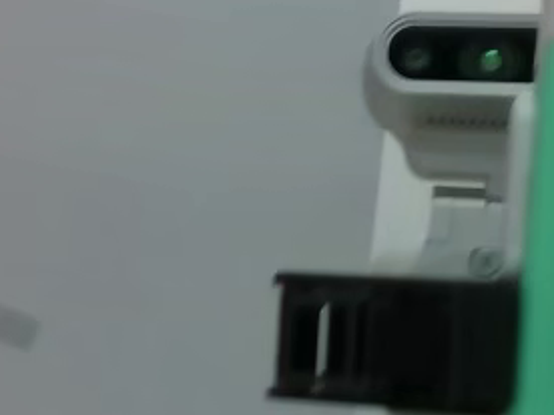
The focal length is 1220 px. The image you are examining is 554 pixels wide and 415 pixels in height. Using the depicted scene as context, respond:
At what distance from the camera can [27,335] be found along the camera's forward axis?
0.709 metres

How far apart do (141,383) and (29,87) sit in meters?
0.189

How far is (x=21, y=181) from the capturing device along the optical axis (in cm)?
72.1

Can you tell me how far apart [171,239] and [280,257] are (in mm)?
65

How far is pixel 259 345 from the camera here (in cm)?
70.6

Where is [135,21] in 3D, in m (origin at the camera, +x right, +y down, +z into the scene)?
(-0.084, -0.111, 0.734)

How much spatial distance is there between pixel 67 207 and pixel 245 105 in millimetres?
122

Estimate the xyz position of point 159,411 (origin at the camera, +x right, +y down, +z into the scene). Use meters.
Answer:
(-0.068, 0.119, 0.703)

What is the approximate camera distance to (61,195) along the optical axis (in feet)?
2.362

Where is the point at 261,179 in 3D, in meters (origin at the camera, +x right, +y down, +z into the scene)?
(-0.009, -0.017, 0.720)

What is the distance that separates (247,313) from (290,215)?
6.3 cm

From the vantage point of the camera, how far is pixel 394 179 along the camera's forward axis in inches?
98.17

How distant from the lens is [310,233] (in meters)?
0.716

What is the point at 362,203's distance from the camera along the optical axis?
71.8 centimetres

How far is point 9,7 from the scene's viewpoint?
0.736 metres

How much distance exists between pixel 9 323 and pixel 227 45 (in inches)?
8.25

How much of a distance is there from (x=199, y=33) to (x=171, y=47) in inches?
0.73

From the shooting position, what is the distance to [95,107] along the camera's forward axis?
2.385ft
